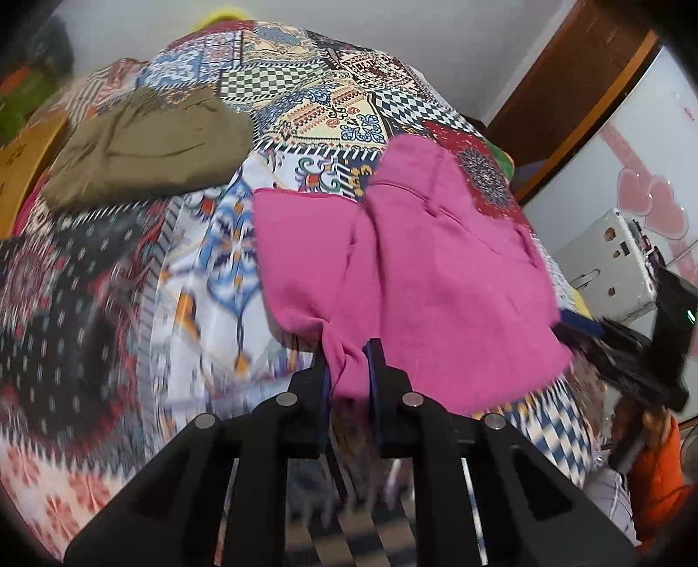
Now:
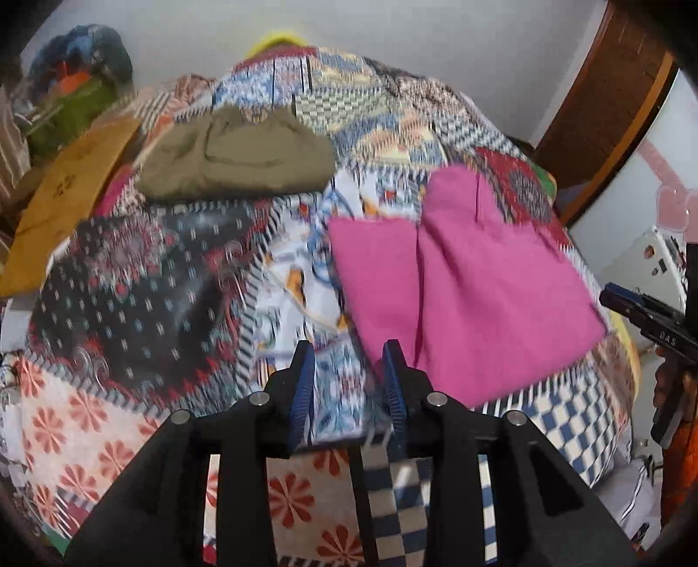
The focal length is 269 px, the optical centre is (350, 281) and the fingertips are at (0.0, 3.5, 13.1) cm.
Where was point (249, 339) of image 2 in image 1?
[148, 380]
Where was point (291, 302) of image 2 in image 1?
[181, 338]
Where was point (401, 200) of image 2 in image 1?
[327, 187]
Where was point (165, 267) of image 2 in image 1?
[54, 299]
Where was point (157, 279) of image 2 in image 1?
[48, 316]
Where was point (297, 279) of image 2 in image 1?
[187, 306]
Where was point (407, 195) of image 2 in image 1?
[335, 179]
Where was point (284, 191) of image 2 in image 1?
[187, 186]
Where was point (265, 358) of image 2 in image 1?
[163, 408]
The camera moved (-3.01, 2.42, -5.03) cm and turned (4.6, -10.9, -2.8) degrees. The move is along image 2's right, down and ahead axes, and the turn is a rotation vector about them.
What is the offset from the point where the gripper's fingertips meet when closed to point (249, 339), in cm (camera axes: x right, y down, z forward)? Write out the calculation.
Same point in image 1: (148, 380)
Lens distortion: too large to triangulate
Depth ≈ 19.9 cm
Right of the camera ≈ -8.0 cm
Down from the camera ≈ 4.6 cm
Offset = (right, down, depth) - fingertips = (-8.0, 4.6, 19.9) - (0.0, 3.5, 13.1) = (-8.0, 1.1, 6.8) cm
Would closing now pinch that exact spot? no
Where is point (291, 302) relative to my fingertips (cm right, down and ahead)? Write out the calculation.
Same point in image 1: (181, 338)
Lens distortion: too large to triangulate
Depth ≈ 19.8 cm
Right of the camera = (x - centre x) * depth / focal length = (291 - 350) * 19.8 / 269 = -4.3 cm
Down from the camera = (y - centre y) * depth / focal length = (302 - 281) * 19.8 / 269 = 1.5 cm
Offset = (right, down, depth) - fingertips = (-4.3, 1.5, 19.8) - (0.0, 3.5, 13.1) = (-4.3, -2.0, 6.7) cm
Would closing now pinch that exact spot? no
